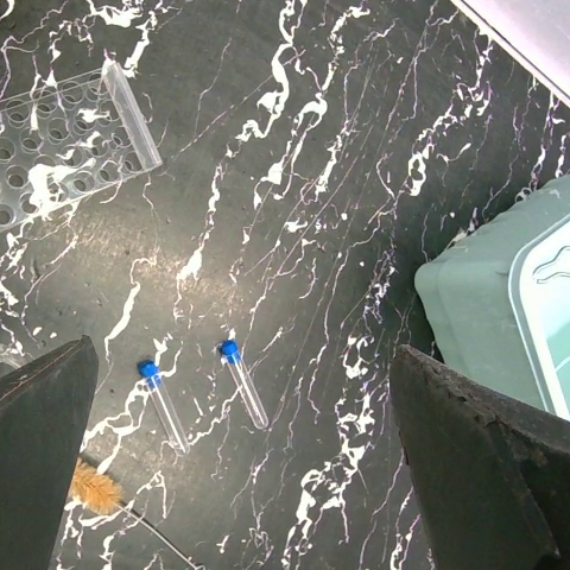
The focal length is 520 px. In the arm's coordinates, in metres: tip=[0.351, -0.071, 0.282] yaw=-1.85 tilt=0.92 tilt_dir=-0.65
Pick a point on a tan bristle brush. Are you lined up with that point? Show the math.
Tan bristle brush: at (97, 492)
Where the gripper would land if lowered straight down: (93, 300)
Gap right in the image ~ 0.000 m
Gap up in the image ~ -0.146 m
Image right, in the arm's axes = (cos(yaw), sin(yaw)) = (cos(-1.85), sin(-1.85)) = (-0.276, -0.961)
Image up, in the arm's axes = (-sin(yaw), cos(yaw)) = (0.961, -0.276)
Move = gap right * image right + gap up * image up = 0.000 * (-0.276, -0.961) + (-0.146) * (0.961, -0.276) = (-0.140, 0.040) m
Target = tip + move = (0.351, -0.071) + (-0.140, 0.040) = (0.211, -0.031) m
Length of the move = sqrt((-0.140)**2 + 0.040**2) = 0.146 m
Lined up (within 0.02 m)? 0.146 >= 0.02, so no
